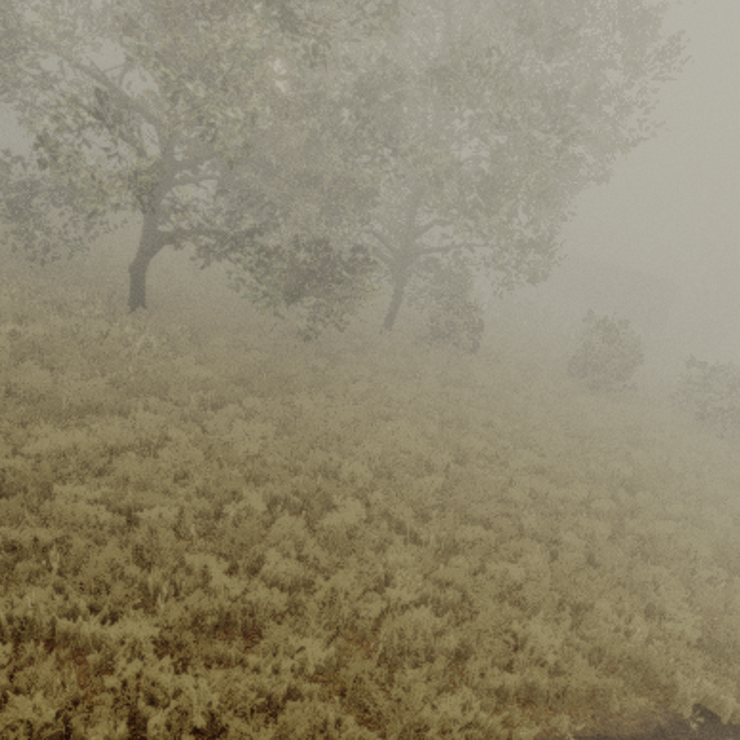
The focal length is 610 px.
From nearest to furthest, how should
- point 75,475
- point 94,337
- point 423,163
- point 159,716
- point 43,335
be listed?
point 159,716 → point 75,475 → point 43,335 → point 94,337 → point 423,163

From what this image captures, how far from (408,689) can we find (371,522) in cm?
379

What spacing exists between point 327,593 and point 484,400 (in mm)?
12036

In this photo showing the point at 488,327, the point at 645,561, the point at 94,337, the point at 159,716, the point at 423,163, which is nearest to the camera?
the point at 159,716

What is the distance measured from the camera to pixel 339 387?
1554cm

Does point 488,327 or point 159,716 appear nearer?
point 159,716

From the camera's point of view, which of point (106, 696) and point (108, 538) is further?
point (108, 538)

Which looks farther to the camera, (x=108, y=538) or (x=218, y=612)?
(x=108, y=538)

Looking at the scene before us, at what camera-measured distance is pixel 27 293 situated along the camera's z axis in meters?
16.7

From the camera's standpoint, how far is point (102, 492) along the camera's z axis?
28.7ft

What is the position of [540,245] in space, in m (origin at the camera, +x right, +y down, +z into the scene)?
(6.35, -4.43, 22.81)

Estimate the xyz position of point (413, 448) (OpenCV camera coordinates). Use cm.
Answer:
(97, 172, 1289)

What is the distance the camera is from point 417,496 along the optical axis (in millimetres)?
10411

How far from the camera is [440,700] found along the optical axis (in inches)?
238

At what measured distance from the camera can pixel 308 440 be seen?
12.1m

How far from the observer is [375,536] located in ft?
30.0

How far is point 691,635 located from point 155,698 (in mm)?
7028

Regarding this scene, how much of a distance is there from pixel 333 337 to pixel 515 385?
680cm

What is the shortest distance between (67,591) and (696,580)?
33.2 feet

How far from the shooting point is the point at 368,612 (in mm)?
7635

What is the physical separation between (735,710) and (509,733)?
11.1ft

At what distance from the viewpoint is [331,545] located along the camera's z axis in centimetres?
847

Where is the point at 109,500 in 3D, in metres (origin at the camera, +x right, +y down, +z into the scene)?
(-3.48, 1.84, 8.72)
